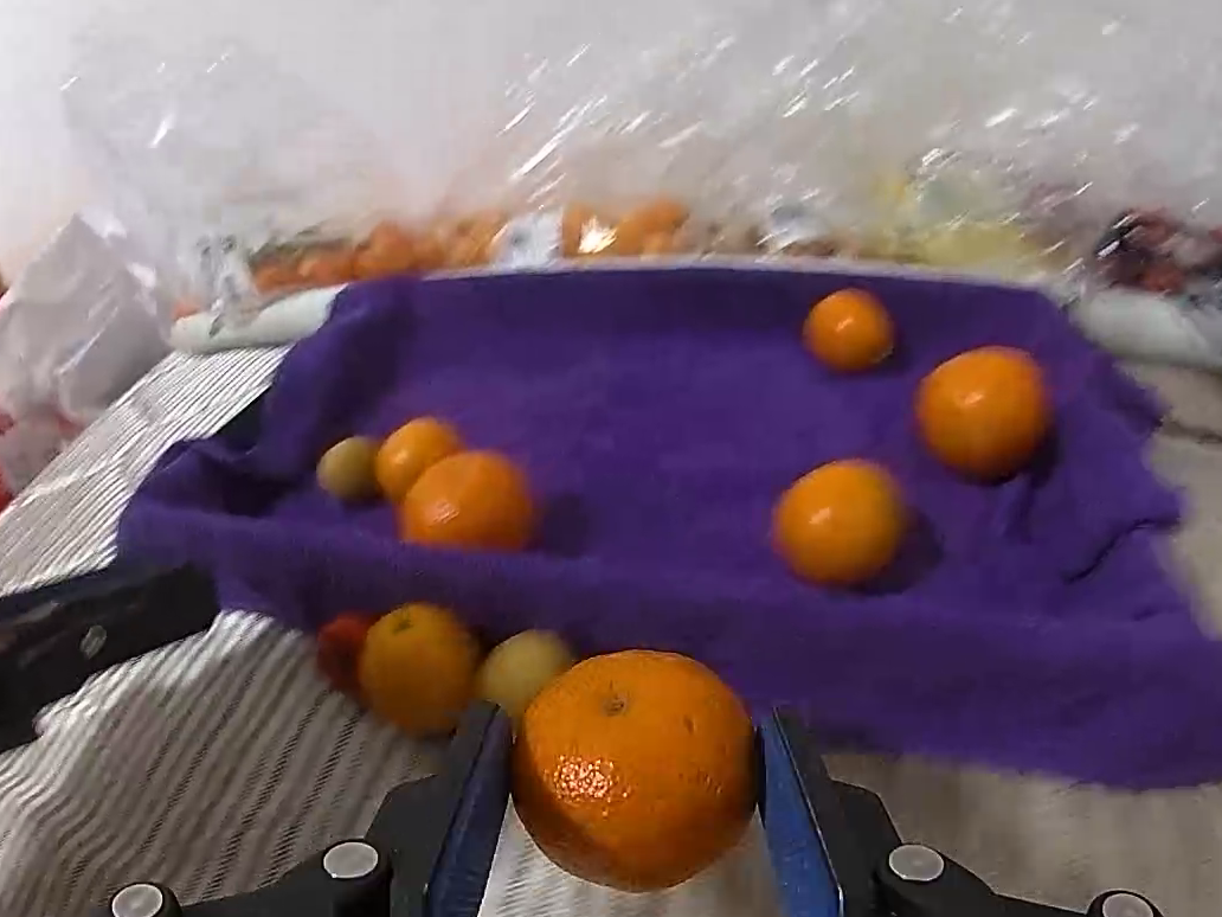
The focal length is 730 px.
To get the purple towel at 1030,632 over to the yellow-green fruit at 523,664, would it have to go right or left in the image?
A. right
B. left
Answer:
B
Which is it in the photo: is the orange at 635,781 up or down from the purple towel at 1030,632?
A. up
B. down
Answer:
B
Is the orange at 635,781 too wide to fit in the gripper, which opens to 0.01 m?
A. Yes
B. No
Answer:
A
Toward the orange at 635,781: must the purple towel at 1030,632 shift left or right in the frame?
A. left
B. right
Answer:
A
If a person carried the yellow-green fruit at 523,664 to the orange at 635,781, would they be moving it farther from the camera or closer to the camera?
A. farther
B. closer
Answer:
B
